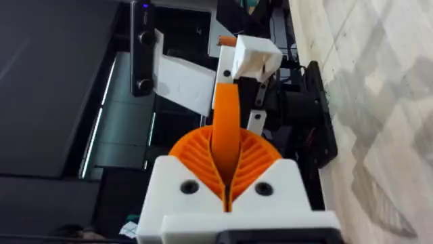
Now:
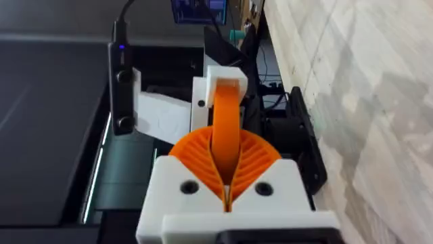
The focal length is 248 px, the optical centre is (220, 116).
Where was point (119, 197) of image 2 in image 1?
[118, 156]
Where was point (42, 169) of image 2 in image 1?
[44, 123]
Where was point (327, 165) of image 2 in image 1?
[338, 142]
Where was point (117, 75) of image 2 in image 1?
[139, 36]
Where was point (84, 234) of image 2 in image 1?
[84, 188]
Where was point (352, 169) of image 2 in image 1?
[365, 148]
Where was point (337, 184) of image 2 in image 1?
[347, 161]
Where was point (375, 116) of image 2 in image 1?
[401, 97]
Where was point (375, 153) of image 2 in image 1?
[395, 134]
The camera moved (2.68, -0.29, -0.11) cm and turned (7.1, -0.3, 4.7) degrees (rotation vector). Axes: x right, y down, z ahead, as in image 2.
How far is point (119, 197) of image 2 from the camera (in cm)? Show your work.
Match in image 1: (118, 156)
Lens distortion: small
Corrected for the turn = (118, 156) rotated by (-7.1, 0.3, -4.7) degrees = (121, 197)
Disparity in x = 121 - 119 = 2 px, too small to triangulate
Depth ≈ 319.1 cm
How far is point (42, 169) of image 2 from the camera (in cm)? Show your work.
Match in image 1: (44, 123)
Lens distortion: small
Corrected for the turn = (44, 123) rotated by (-7.1, 0.3, -4.7) degrees = (46, 169)
Disparity in x = 46 - 42 = 4 px, too small to triangulate
Depth ≈ 225.5 cm
